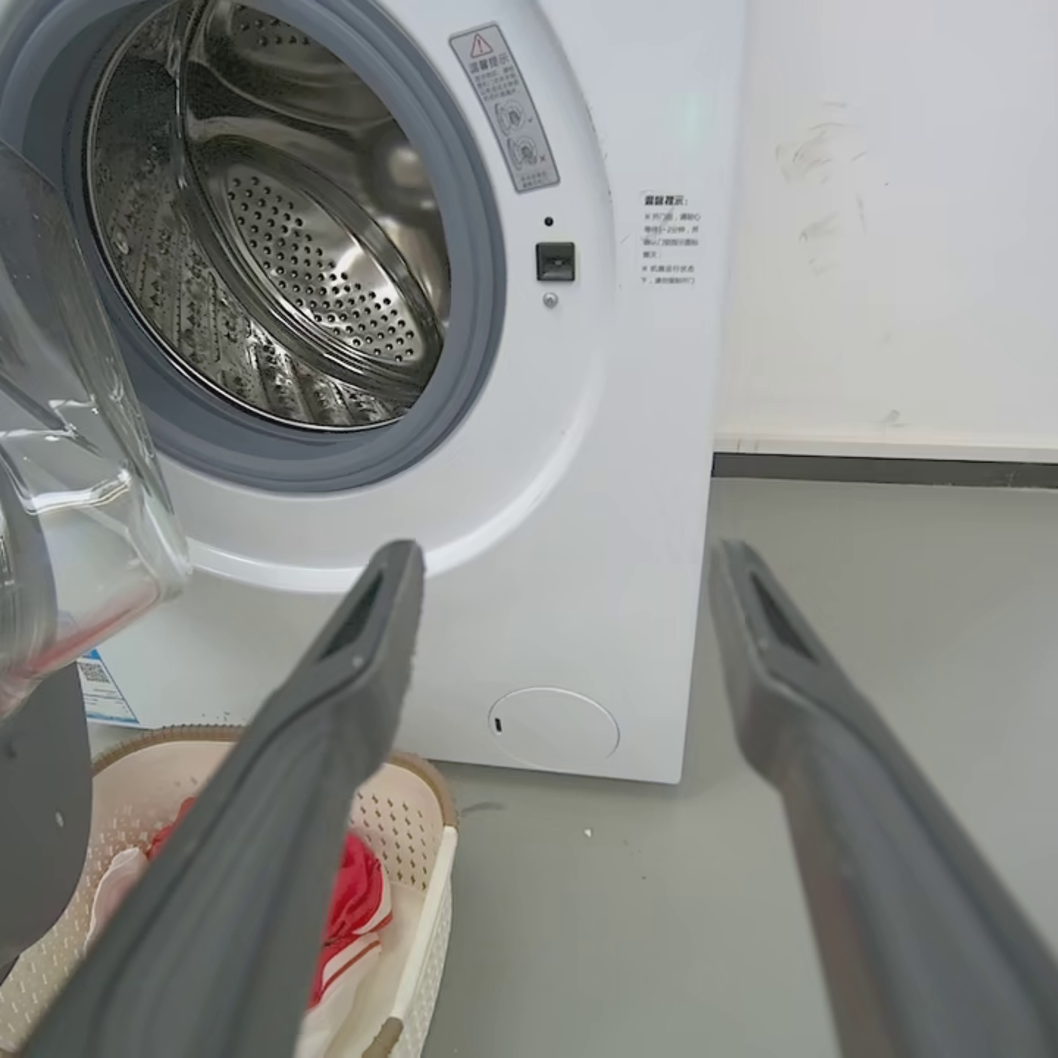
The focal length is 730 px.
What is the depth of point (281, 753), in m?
0.079
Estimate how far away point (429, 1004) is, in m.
0.469
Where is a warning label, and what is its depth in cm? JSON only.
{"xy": [670, 218], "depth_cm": 38.3}
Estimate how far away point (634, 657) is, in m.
0.571
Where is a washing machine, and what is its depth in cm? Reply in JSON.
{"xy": [397, 188], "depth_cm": 78.0}
